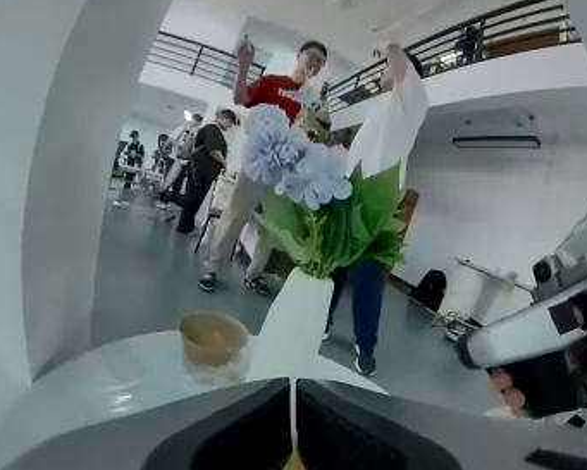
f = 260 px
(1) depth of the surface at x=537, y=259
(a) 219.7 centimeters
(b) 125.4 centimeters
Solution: a
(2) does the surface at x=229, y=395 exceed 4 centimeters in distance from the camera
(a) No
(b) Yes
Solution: b
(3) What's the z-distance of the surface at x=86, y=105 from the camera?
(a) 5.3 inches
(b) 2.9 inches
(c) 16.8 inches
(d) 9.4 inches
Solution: d
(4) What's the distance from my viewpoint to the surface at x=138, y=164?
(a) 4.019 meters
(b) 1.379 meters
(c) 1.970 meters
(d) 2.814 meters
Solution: a
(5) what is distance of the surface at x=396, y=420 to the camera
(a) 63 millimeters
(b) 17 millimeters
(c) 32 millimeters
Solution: a
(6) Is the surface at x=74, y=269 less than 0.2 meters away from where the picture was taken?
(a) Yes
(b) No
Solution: b
